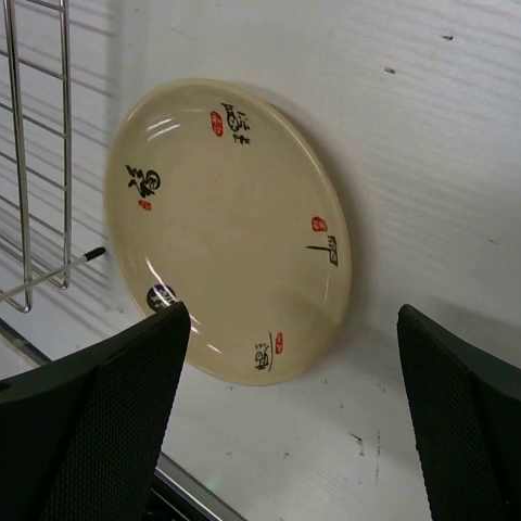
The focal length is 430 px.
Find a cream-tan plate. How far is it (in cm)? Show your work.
Location: (227, 225)
Edge pixels: (156, 89), (298, 374)
Size in pixels = √((298 − 156)² + (374 − 89)²) = 318 px
Actual size ≈ 14.9 cm
Distance = focal length × actual size / size in pixels = 430 × 14.9 / 318 = 20.1 cm
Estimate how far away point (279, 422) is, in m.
0.250
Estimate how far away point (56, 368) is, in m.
0.088
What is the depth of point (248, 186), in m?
0.202
